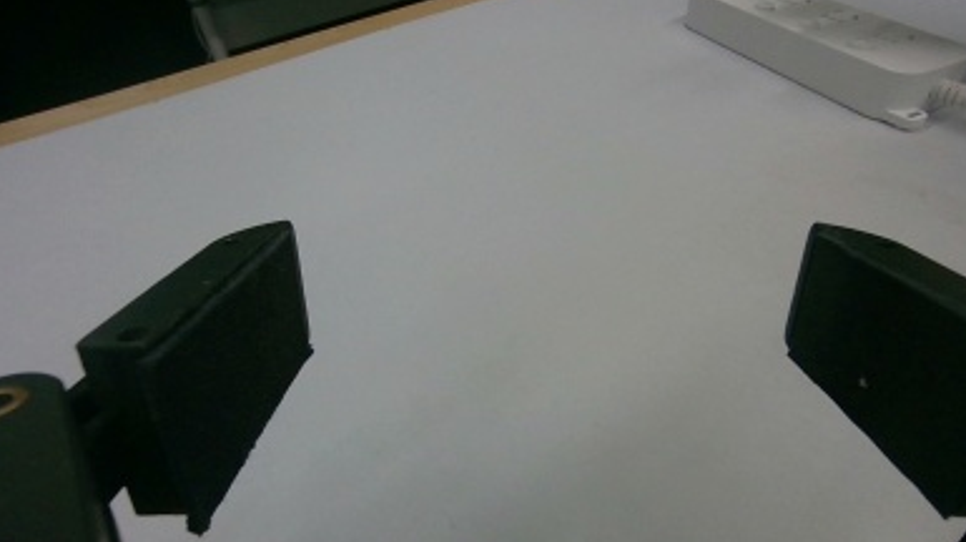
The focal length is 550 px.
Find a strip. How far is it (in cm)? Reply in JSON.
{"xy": [826, 38], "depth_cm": 35.8}
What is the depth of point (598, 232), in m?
0.279
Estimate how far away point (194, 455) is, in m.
0.066
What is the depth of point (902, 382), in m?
0.075
